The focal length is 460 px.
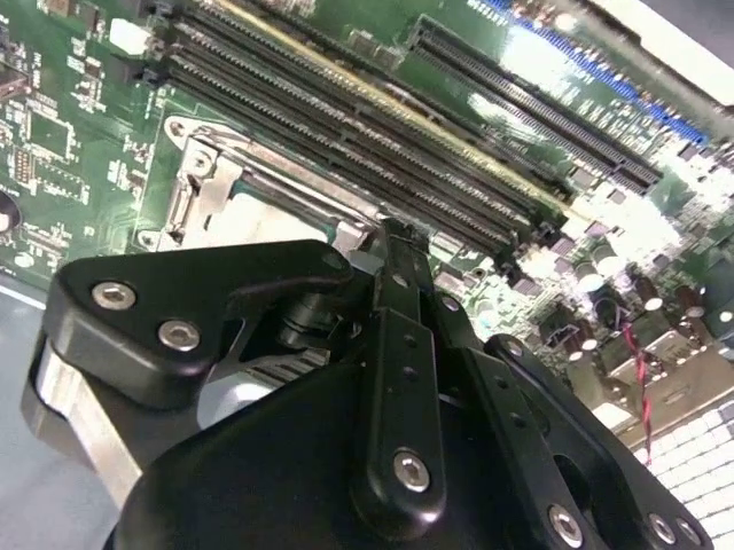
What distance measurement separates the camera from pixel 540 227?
15.3 cm

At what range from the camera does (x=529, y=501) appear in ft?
0.215

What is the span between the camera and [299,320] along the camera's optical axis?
10.8 centimetres

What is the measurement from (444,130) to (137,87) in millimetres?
106

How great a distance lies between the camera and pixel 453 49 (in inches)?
5.02

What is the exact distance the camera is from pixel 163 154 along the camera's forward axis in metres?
0.170

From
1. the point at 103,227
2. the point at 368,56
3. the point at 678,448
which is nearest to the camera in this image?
the point at 368,56

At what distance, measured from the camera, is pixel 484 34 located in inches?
5.21

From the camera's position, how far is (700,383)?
166 mm

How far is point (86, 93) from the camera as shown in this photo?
15.9 cm

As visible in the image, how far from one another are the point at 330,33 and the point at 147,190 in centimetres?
9.6

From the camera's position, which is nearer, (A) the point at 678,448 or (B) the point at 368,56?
(B) the point at 368,56

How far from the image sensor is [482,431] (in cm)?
8.2

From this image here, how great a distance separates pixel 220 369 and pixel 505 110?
0.114m

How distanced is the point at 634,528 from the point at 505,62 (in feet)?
0.401

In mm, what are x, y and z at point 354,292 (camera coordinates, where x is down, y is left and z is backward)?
(5, 2, -115)

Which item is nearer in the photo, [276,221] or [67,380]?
[67,380]

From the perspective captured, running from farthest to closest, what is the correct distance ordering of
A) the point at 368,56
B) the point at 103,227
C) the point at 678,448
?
the point at 103,227, the point at 678,448, the point at 368,56

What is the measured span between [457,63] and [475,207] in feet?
0.168

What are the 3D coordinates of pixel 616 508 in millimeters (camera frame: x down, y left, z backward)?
(43, -46, -82)

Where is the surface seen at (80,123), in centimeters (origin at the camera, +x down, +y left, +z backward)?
(-5.5, 10.5, -16.6)
